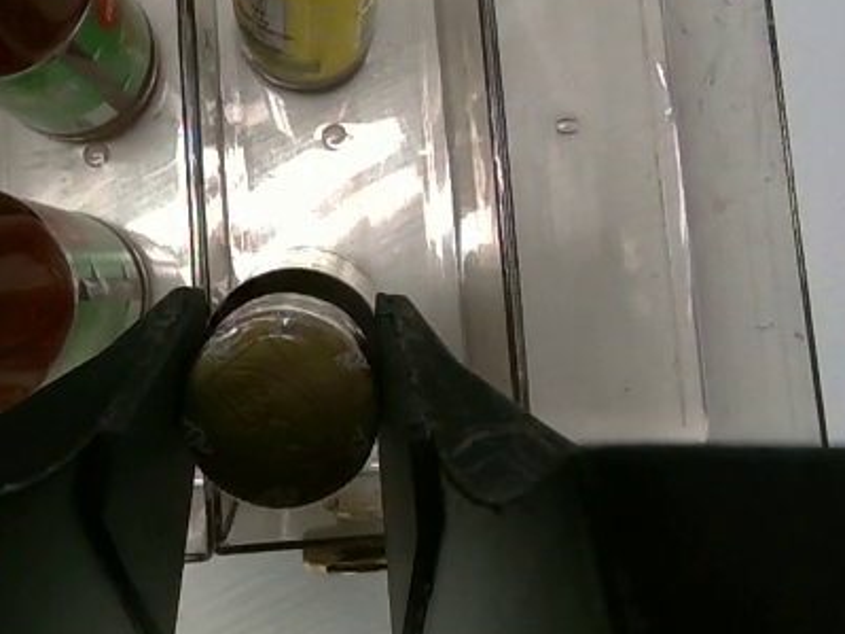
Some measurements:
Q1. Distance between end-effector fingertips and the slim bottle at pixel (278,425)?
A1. 1.5 in

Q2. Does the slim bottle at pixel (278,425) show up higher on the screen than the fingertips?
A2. no

